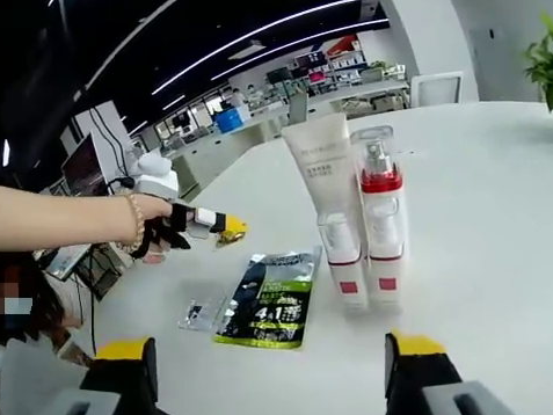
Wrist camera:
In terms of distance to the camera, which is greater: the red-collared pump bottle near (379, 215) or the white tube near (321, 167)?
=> The white tube
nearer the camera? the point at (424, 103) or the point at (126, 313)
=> The point at (126, 313)
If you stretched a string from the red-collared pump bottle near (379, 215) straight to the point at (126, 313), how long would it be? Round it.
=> 46 cm
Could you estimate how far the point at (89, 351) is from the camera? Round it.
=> 30 cm
